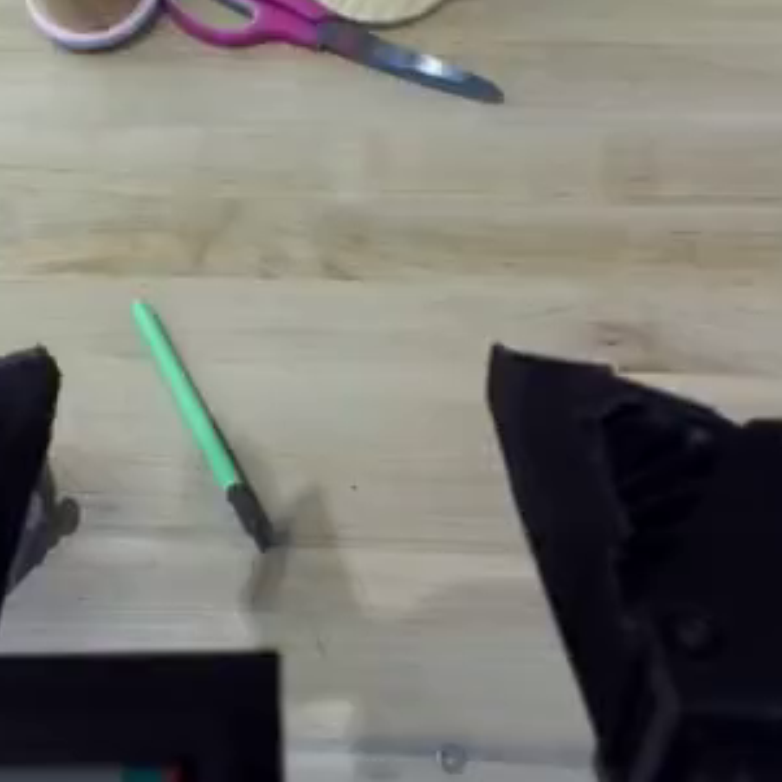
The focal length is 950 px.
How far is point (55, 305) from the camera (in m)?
0.506
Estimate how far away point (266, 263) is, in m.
0.503
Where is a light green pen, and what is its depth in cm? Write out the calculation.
Position in the image: (198, 422)
Edges: (133, 301), (269, 549)
Size in pixels = √((269 - 133)² + (549 - 301)²) = 283 px
Real size ≈ 14.5 cm
Depth = focal length · real size / size in pixels = 950 · 14.5 / 283 = 48.7 cm
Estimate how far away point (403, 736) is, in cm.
42.2
